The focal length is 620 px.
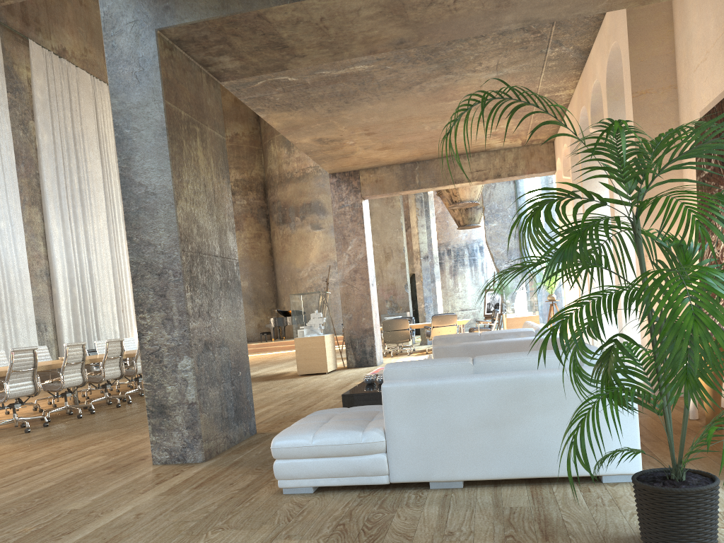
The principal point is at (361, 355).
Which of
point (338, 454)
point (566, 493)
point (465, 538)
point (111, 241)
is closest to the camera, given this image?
point (465, 538)

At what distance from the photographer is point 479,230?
25003 millimetres

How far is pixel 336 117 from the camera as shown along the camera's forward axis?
880 cm

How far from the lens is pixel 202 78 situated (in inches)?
210

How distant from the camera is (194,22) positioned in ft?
14.9

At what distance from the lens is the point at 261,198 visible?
2797 cm

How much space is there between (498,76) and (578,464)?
609 cm

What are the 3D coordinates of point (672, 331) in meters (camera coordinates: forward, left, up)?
(1.91, -0.95, 0.07)

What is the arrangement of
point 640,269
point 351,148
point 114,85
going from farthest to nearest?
point 351,148 → point 114,85 → point 640,269

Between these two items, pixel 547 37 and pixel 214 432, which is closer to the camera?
pixel 214 432

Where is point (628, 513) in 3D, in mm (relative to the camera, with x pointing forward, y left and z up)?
(2834, -1214, -721)

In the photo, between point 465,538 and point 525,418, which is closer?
point 465,538

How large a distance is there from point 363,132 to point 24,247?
31.6 ft

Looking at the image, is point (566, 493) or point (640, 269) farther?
point (566, 493)

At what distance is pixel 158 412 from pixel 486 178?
8678 millimetres

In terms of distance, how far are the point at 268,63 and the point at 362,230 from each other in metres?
6.83

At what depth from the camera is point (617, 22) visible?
232 inches

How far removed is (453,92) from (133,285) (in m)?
5.42

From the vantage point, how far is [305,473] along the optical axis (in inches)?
143

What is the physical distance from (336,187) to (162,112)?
776cm

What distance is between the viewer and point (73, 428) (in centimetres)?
740

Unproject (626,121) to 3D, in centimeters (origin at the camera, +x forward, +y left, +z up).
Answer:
(183, -78, 69)

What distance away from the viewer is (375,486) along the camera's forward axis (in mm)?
3670
